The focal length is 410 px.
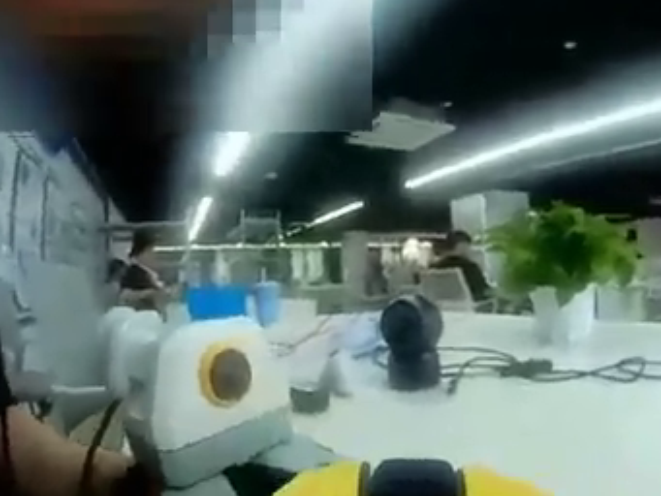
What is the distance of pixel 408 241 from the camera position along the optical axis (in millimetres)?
5117

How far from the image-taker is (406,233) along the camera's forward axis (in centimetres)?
513.3

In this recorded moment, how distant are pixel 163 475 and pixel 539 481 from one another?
0.267m

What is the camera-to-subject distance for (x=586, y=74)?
269.5 cm

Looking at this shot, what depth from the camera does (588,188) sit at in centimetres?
439.4

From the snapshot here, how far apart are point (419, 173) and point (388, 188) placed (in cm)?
52.0

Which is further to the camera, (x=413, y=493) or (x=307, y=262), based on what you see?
(x=307, y=262)

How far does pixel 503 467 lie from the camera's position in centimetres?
28.7

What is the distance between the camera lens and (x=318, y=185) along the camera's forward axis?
219.80 inches

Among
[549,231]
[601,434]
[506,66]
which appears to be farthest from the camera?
[506,66]

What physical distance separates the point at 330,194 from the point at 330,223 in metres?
0.408

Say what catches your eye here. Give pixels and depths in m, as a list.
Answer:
- potted plant (561, 260): 0.723 m

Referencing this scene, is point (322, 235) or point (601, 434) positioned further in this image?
point (322, 235)

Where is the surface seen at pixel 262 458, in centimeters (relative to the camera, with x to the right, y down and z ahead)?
(-3.7, 9.9, 18.0)

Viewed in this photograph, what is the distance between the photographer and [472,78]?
311.1 centimetres

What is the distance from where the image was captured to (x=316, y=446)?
0.637 ft

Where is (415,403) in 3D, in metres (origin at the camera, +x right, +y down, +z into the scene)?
(0.105, 0.203, 0.500)

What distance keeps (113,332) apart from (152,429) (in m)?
0.051
